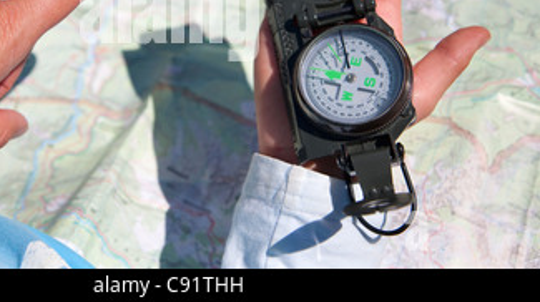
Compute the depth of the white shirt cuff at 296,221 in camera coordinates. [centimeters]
The white shirt cuff at 296,221 sits about 39.8 centimeters away.
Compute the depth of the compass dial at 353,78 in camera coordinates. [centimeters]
The compass dial at 353,78 sits about 40.7 centimeters away.
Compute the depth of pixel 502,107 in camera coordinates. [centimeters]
Pixel 502,107 sits about 46.5 centimeters away.
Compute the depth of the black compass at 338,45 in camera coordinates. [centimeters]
The black compass at 338,45 sits about 41.2 centimeters away.
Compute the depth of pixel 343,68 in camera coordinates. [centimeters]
Pixel 343,68 sits about 40.8 centimeters away.
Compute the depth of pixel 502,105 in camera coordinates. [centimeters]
Pixel 502,105 sits about 46.6 centimeters away.
